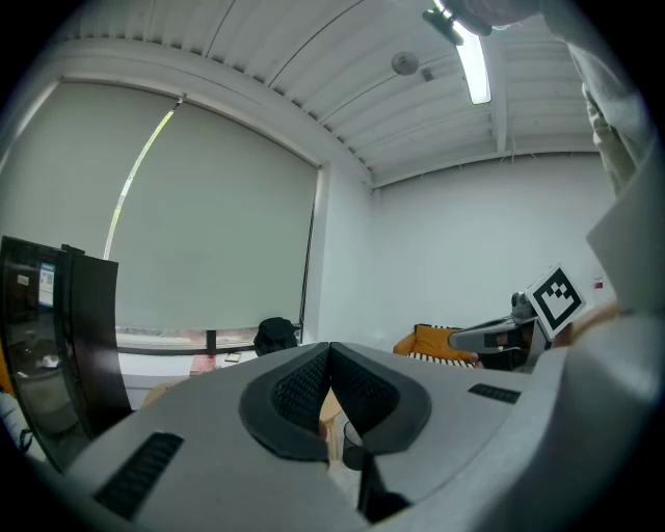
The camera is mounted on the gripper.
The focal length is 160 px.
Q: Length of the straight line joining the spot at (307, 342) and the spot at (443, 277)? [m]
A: 1.73 m.
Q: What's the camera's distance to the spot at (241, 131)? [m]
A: 1.14 m.
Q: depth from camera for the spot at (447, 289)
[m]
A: 1.57 m.
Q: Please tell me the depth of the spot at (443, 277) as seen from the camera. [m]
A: 1.62 m.
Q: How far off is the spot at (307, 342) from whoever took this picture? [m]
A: 1.57 m.
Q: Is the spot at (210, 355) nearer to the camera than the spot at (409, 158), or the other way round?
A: The spot at (210, 355).
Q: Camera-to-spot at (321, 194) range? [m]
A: 1.79 m.
